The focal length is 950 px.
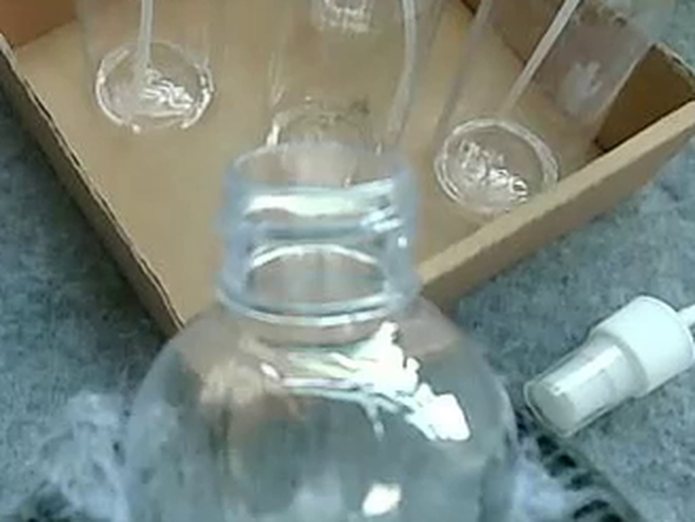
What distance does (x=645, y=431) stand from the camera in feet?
0.881

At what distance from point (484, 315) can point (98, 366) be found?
11.0cm

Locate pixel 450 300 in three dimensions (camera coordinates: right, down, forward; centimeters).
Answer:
(2.8, 1.1, 27.0)

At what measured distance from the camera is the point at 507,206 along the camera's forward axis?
279mm

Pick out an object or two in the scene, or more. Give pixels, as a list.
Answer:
- uncapped bottle [314,433]

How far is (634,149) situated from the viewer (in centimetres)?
26.0

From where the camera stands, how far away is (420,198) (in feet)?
0.961

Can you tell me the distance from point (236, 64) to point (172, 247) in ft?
0.232

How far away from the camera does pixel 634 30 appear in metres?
0.228

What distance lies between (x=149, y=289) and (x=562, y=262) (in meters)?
0.124

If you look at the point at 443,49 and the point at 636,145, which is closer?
the point at 636,145

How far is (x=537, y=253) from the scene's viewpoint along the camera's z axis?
0.292 metres

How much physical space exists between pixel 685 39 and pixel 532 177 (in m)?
0.110

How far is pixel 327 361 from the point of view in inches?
4.38

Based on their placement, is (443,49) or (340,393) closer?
(340,393)

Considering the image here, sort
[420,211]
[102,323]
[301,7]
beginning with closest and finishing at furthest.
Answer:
[301,7] → [102,323] → [420,211]

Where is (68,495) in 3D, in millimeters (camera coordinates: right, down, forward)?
(-32, 27, 108)

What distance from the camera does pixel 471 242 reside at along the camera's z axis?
23.9 cm
